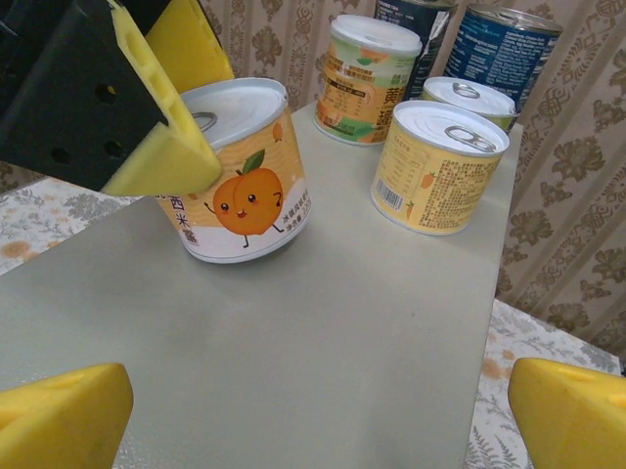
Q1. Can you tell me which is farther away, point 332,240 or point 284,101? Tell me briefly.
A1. Given point 332,240 and point 284,101, the farther one from the lens is point 332,240.

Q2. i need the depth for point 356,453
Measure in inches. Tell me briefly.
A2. The estimated depth of point 356,453 from the camera is 5.5 inches.

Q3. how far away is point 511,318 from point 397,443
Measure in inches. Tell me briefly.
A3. The real-world distance between point 397,443 and point 511,318 is approximately 25.6 inches.

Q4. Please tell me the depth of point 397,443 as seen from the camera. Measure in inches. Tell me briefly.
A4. Looking through the camera, point 397,443 is about 5.7 inches away.

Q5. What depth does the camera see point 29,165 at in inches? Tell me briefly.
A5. Point 29,165 is at a depth of 4.6 inches.

